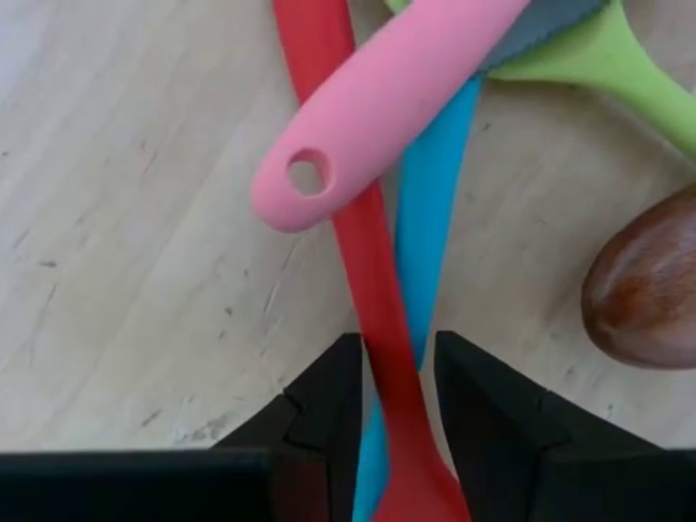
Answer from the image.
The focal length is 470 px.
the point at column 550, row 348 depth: 123 mm.
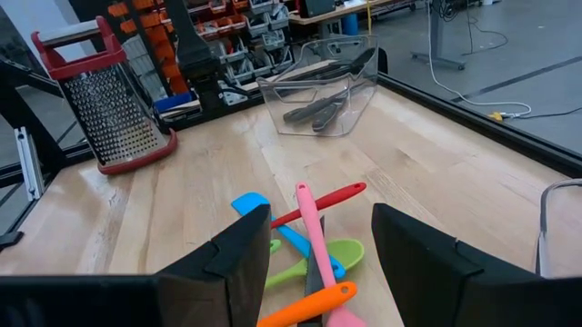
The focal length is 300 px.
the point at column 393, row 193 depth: 365 mm.
